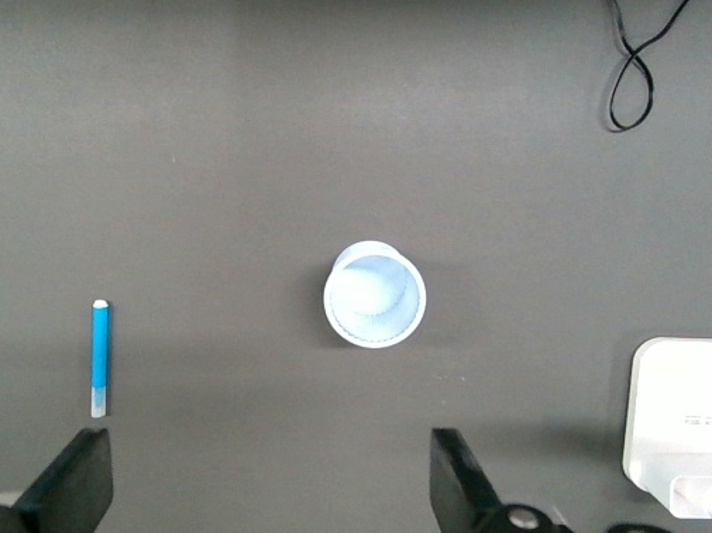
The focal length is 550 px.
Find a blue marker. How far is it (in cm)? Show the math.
Location: (99, 309)
Opposite edges: (98, 416), (101, 299)
Size in pixels = √((101 - 98)² + (416 - 299)²) = 117 px
Physical size ≈ 13.6 cm
Distance from the camera = focal length · physical size / size in pixels = 550 · 13.6 / 117 = 63.9 cm
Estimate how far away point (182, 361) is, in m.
0.606
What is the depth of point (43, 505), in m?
0.115
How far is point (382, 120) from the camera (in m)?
0.561
